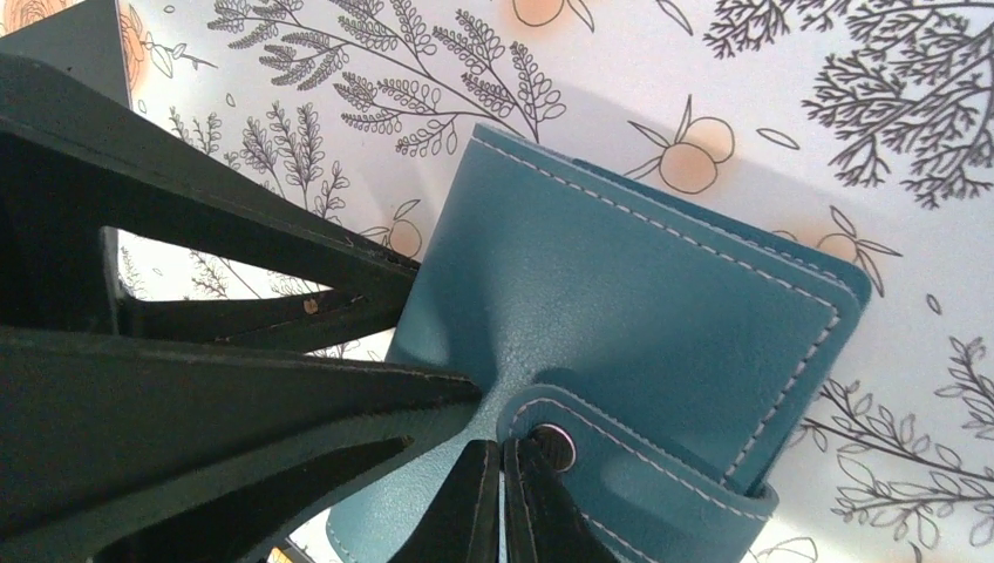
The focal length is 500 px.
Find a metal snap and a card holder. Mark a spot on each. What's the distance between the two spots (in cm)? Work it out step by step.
Metal snap: at (553, 440), depth ~ 9.2 cm
Card holder: at (644, 323), depth ~ 8.6 cm
Gap in the image plane ~ 2.6 cm
Depth gap = 9.2 - 8.6 = 0.6 cm
Straight-line distance = sqrt(gap in the image plane**2 + depth gap**2) = sqrt(2.6**2 + 0.6**2) = 2.7 cm
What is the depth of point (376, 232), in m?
0.13
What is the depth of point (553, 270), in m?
0.09
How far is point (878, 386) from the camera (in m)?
0.09
